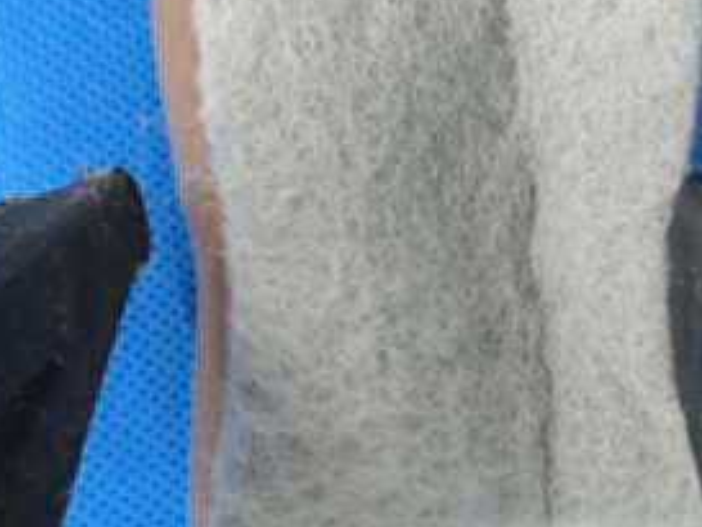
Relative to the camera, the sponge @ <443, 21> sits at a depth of 0.156 m.
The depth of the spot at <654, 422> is 0.164 m.
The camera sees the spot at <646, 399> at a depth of 0.163 m.
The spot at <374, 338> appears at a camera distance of 0.161 m.
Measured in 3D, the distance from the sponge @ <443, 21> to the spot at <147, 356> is 0.055 m.
